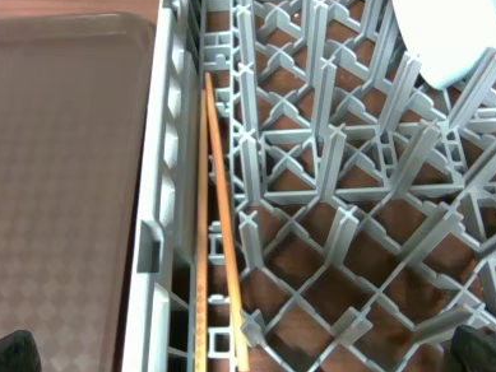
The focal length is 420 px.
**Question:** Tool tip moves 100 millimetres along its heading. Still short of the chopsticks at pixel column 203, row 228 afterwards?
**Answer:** Yep

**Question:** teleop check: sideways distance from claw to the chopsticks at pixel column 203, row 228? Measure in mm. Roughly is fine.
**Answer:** 24 to the left

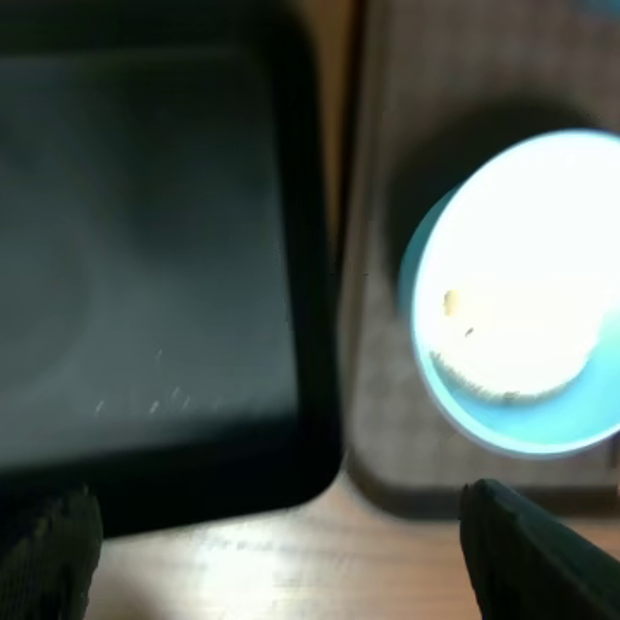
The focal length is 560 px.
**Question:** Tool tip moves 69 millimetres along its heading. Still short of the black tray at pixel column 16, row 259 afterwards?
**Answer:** Yep

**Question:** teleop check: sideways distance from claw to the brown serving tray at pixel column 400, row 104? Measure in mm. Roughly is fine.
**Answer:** 52 to the right

